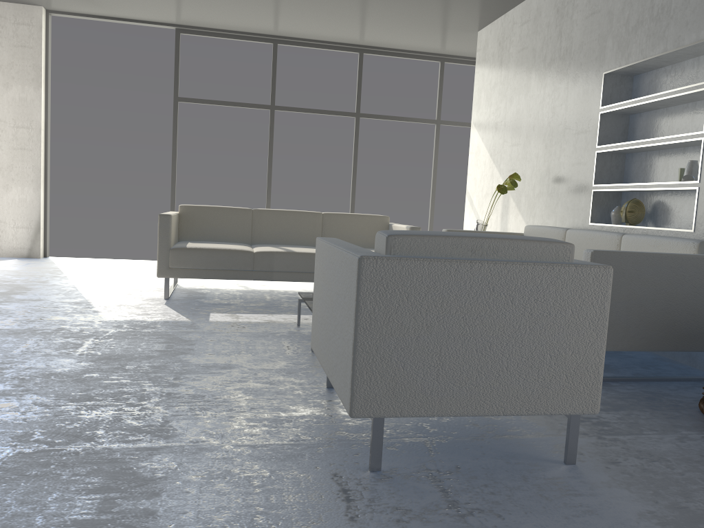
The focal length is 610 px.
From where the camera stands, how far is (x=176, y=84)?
6.48m

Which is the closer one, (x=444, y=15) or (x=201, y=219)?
(x=201, y=219)

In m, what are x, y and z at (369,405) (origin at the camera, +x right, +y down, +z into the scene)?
(0.05, 0.38, 1.63)

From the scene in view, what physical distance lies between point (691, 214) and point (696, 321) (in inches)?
38.4

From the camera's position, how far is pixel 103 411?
201 cm

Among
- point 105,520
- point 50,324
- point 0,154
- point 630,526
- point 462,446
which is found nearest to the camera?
point 105,520

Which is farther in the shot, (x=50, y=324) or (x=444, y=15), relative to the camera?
(x=444, y=15)

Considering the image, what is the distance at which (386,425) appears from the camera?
204 cm

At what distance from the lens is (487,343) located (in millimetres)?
1682

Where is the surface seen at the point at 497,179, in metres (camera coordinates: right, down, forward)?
(1.30, -0.76, 5.47)

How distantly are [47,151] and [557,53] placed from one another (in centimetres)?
498

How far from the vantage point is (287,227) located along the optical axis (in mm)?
4925

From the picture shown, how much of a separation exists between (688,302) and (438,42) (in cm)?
457

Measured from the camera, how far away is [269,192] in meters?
6.79

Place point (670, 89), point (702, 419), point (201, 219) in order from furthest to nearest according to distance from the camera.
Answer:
point (201, 219)
point (670, 89)
point (702, 419)

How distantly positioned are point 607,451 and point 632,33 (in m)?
2.80

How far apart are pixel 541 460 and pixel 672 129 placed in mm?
2642

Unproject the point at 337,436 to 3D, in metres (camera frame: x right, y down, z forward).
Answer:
(-0.04, 0.54, 1.91)

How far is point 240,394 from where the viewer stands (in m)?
2.26

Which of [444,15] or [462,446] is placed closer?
[462,446]

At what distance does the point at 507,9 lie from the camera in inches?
209

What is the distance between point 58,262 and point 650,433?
5584mm

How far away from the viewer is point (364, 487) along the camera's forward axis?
1.57 m
